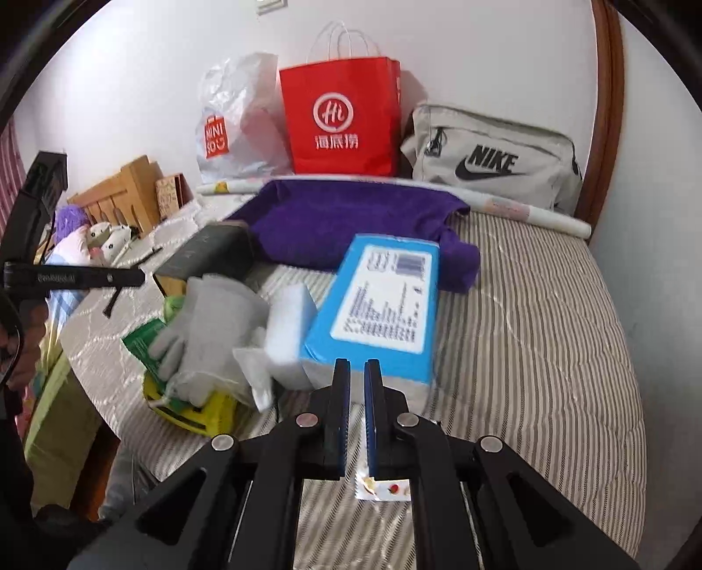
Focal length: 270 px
- Give an estimate of the distance between the gloves at [206, 324] and the small sticker sachet at [386, 489].
- About 7.1 inches
- For this photo, is the point at [221, 403] or the paper roll at [526, 208] closer to the camera?
- The point at [221, 403]
- Is the small sticker sachet at [386, 489] nearer to the point the photo was taken from than the point at [499, 360]?
- Yes
- distance from camera to the gloves at [206, 324]?
- About 7.2 inches
